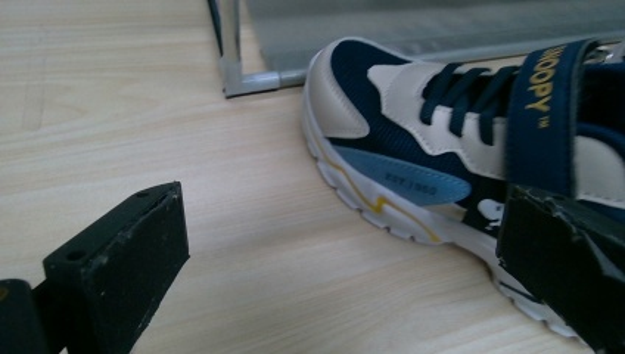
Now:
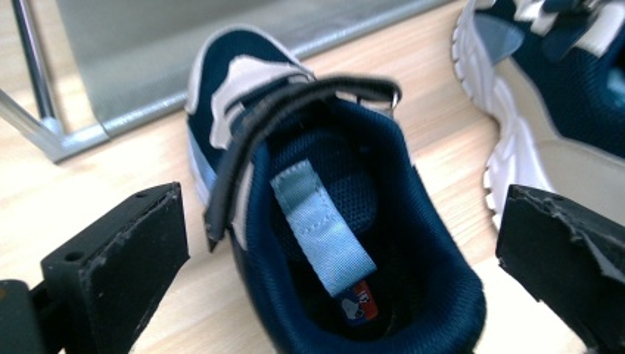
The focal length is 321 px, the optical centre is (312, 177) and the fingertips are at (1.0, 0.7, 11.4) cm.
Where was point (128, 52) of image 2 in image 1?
[298, 18]
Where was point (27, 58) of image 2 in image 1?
[211, 1]
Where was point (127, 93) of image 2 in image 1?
[298, 52]
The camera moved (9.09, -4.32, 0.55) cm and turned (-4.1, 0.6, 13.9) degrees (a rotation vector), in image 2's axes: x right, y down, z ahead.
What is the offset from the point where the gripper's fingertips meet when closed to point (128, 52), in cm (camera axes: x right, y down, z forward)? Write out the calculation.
Same point in image 1: (298, 18)
Lens distortion: small
With the camera's turn undone = (298, 18) rotated by (4.1, -0.6, -13.9) degrees = (252, -3)
Parallax in x = 252 − 128 = 124 px
Pixels from centre = 252 − 312 = -60 px
Depth = (focal length × move right − pixels from centre × move ahead) ÷ parallax = (321 × 9.09 − (-60) × 0.55) ÷ 124 = (2917.89 − (-33)) ÷ 124 = 2950.89 ÷ 124 = 23.8 cm
Right of the camera ≈ -13.8 cm
Down from the camera ≈ -9.4 cm
Offset = (right, down, depth) − fingertips = (-13.8, -9.4, 23.8) − (1.0, 0.7, 11.4) = (-14.8, -10.1, 12.4) cm
Would closing now pinch that exact spot? no
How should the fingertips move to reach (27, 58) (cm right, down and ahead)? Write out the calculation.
Same point in image 1: (211, 1)
Lens distortion: small
With the camera's turn undone = (211, 1) rotated by (4.1, -0.6, -13.9) degrees = (159, 1)
Parallax in x = 159 − 27 = 132 px
Pixels from centre = 159 − 312 = -153 px
Depth = (focal length × move right − pixels from centre × move ahead) ÷ parallax = (321 × 9.09 − (-153) × 0.55) ÷ 132 = (2917.89 − (-84.15)) ÷ 132 = 3002.04 ÷ 132 = 22.7 cm
Right of the camera ≈ -20.4 cm
Down from the camera ≈ -8.5 cm
Offset = (right, down, depth) − fingertips = (-20.4, -8.5, 22.7) − (1.0, 0.7, 11.4) = (-21.4, -9.2, 11.3) cm
Would closing now pinch that exact spot? no
